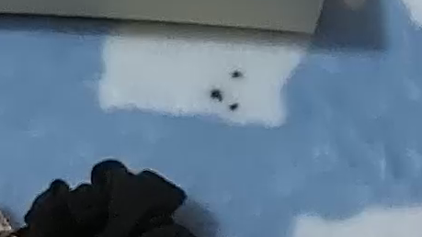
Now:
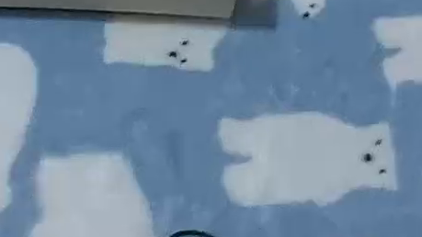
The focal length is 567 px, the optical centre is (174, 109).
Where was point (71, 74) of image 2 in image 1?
[52, 126]
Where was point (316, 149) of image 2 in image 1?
out of view
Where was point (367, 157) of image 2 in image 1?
out of view
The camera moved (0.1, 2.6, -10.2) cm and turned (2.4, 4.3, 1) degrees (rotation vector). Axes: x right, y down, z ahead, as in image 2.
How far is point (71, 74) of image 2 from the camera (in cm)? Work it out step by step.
Match in image 1: (52, 126)
Lens distortion: small
Without the rotation = (52, 126) rotated by (-2.4, -4.3, -1) degrees = (7, 153)
Shift in y = 153 − 74 = 79 px
Pixels from centre = 153 − 109 = 44 px
Depth = (focal length × move down − pixels from centre × move ahead) / shift = (567 × 2.6 − 44 × (-10.2)) / 79 = (1474.2 − (-448.8)) / 79 = 1923 / 79 = 24.3 cm
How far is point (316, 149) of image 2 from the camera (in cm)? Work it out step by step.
Match in image 1: out of view, so can't triangulate
Depth ≈ 22.8 cm
